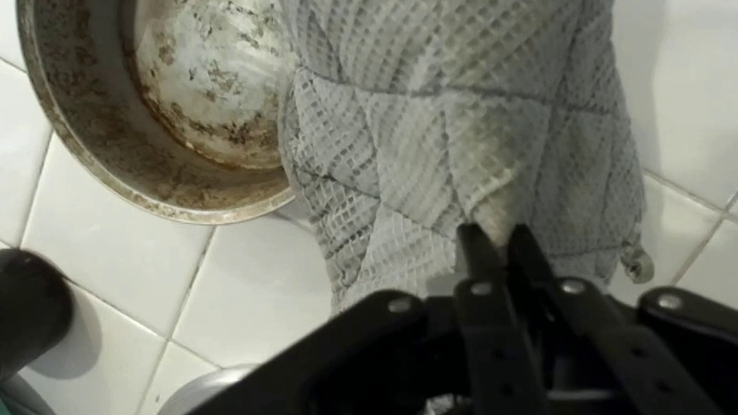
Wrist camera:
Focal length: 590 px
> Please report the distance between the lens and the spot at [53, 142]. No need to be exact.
The spot at [53, 142] is at a depth of 35 centimetres.
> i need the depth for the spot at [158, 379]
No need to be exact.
The spot at [158, 379] has a depth from the camera of 38 centimetres.
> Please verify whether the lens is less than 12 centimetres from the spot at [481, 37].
No
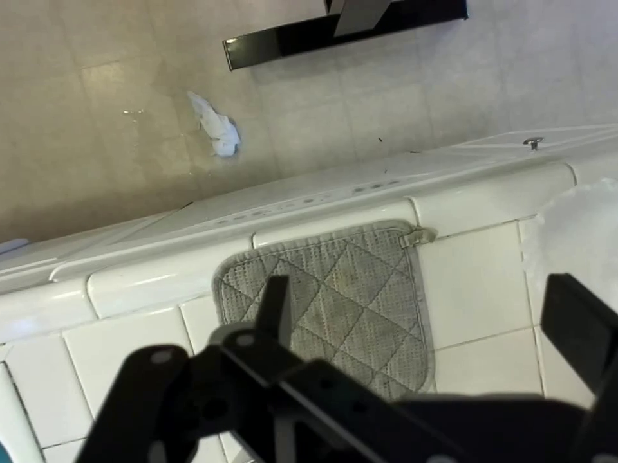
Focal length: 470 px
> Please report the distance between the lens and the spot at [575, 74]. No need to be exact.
The spot at [575, 74] is at a depth of 128 centimetres.
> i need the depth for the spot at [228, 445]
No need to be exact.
The spot at [228, 445] has a depth from the camera of 48 centimetres.
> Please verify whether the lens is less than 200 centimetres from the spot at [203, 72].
Yes
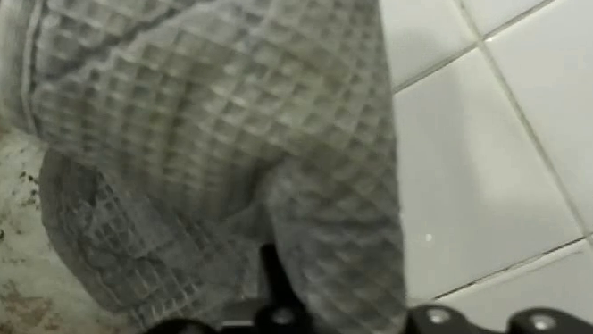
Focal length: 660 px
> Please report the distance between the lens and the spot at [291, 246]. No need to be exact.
The spot at [291, 246] is at a depth of 12 centimetres.
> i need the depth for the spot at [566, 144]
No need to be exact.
The spot at [566, 144] has a depth from the camera of 33 centimetres.
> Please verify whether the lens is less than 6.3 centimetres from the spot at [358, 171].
No
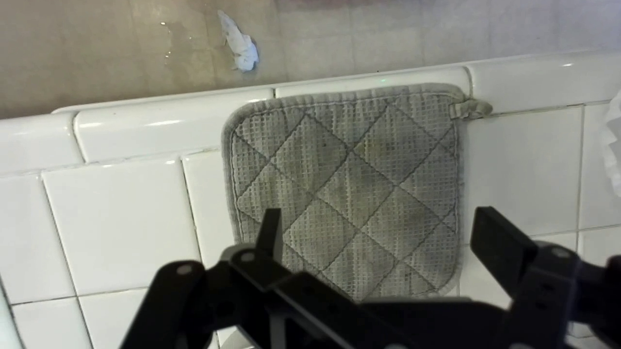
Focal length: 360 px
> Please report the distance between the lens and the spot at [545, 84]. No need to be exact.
The spot at [545, 84] is at a depth of 29 centimetres.
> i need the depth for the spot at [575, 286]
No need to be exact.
The spot at [575, 286] has a depth from the camera of 9 centimetres.
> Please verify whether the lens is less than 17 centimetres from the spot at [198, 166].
No
